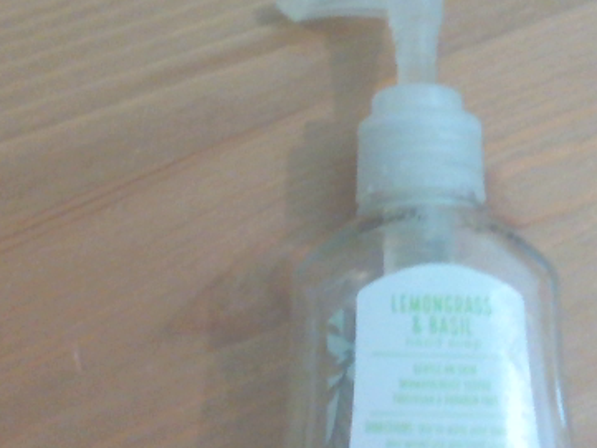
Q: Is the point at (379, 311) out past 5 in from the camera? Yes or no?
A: Yes
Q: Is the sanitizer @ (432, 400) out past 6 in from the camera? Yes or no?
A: Yes
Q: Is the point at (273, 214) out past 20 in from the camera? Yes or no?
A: No
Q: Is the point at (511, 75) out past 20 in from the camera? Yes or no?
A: No
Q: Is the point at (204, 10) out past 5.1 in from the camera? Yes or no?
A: Yes
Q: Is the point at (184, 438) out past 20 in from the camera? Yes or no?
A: No
